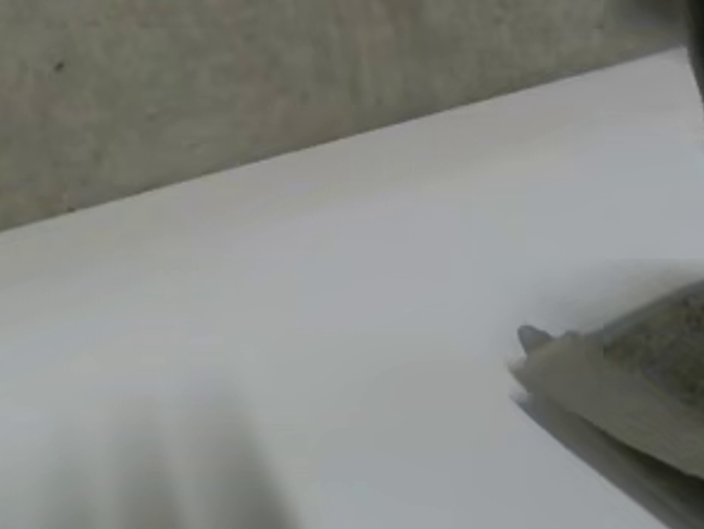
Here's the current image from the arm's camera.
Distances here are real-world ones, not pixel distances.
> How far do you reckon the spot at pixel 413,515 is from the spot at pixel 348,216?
about 26.9 centimetres
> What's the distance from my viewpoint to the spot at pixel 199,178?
about 66.8 centimetres
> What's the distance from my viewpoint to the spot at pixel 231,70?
about 65.4 centimetres
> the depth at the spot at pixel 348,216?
about 50.5 centimetres
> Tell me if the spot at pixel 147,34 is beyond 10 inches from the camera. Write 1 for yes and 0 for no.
1
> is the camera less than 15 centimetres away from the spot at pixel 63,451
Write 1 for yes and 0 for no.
0
